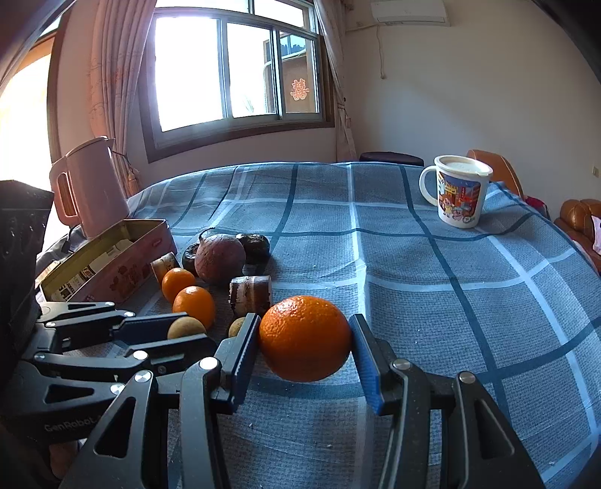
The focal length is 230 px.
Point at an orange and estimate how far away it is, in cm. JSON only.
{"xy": [305, 337], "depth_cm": 9.4}
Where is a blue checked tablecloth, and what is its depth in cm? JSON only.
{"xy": [432, 286], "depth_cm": 19.8}
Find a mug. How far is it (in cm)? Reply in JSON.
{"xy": [456, 196], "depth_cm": 26.9}
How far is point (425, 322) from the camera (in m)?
0.163
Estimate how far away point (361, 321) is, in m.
0.105
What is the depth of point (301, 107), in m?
1.871
